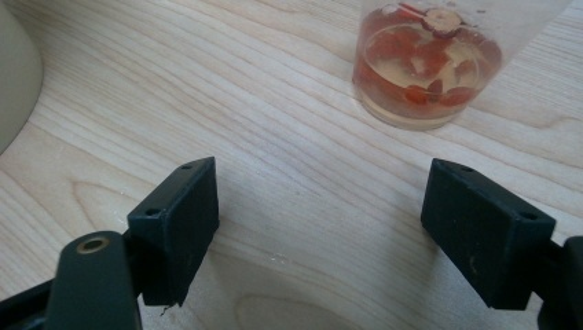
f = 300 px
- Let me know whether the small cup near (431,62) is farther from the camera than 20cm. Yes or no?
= no
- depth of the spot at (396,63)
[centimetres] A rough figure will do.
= 10
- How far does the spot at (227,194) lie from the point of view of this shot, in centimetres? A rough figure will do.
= 11
